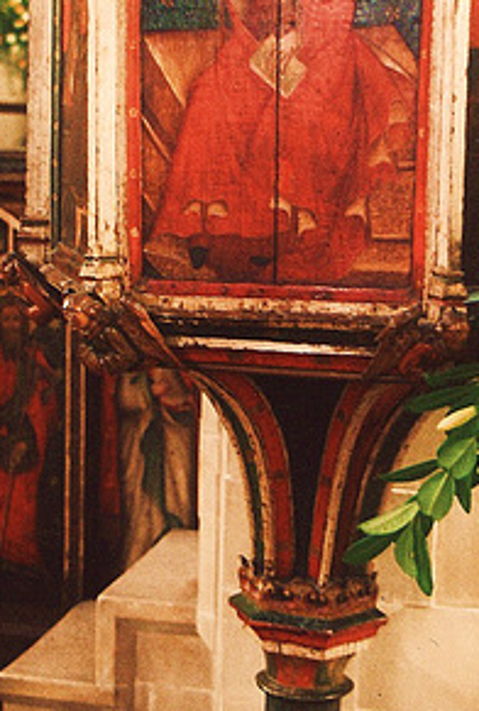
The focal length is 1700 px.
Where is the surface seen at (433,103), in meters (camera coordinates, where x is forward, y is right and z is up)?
(2.28, 0.26, 0.34)

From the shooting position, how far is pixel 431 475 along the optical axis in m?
2.28

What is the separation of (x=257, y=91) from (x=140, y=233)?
26cm

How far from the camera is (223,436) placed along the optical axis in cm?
331

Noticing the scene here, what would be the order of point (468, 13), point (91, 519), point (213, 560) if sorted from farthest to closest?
point (91, 519)
point (213, 560)
point (468, 13)

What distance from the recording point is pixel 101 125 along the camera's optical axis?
2351 mm

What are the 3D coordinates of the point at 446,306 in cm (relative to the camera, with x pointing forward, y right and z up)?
(227, 27, 7)

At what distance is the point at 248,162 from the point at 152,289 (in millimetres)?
225

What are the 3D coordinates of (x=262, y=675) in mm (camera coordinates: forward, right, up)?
(2725, 36, -507)

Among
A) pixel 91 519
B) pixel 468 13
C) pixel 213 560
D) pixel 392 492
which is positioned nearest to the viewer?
pixel 468 13

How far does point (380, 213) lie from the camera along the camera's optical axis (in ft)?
7.61

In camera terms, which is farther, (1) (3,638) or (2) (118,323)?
(1) (3,638)

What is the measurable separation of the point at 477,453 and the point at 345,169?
426mm

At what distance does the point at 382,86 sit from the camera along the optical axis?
230 centimetres

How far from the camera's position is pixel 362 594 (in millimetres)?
2680

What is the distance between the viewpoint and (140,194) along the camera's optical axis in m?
2.38

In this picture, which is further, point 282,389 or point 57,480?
point 57,480

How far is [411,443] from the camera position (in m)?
3.06

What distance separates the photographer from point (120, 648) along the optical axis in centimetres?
381

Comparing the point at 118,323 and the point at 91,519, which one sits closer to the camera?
the point at 118,323

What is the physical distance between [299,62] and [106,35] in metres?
0.27

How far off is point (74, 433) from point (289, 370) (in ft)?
7.04

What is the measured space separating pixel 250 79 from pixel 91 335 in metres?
0.42
